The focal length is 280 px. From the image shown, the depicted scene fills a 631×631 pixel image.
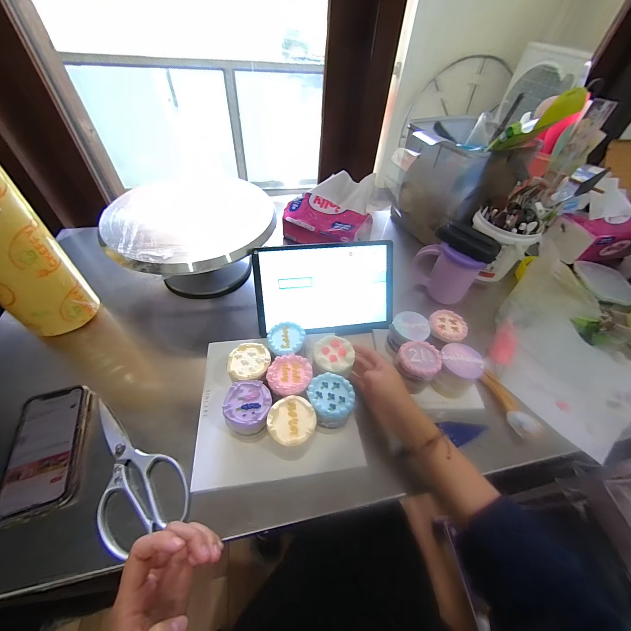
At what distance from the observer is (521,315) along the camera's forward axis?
1.649 ft

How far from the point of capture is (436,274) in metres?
0.556

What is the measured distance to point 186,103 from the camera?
182.3cm

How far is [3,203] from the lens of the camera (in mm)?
340

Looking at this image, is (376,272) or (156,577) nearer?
(156,577)

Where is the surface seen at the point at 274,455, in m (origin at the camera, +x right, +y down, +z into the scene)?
(-0.053, 0.179, 0.353)

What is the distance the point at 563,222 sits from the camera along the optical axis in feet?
2.161

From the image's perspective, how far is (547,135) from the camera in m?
0.613

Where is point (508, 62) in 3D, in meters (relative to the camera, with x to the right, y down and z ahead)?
(1.279, -1.674, 1.835)

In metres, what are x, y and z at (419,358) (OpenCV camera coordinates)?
(0.148, 0.061, 0.395)

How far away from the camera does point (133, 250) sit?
1.389ft

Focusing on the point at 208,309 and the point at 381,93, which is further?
the point at 381,93

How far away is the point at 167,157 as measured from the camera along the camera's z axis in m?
2.016

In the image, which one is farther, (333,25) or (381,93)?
(381,93)

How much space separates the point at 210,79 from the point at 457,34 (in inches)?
60.98

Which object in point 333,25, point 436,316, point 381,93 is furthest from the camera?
point 381,93

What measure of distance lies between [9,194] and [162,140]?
79.81 inches

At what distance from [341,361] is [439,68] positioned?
7.660ft

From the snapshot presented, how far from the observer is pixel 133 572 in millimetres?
204

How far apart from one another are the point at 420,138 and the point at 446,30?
5.912 feet

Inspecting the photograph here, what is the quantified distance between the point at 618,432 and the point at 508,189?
1.719 feet

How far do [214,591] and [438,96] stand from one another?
279.5cm

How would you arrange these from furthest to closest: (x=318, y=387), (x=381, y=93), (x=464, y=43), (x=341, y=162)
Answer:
(x=464, y=43) > (x=341, y=162) > (x=381, y=93) > (x=318, y=387)
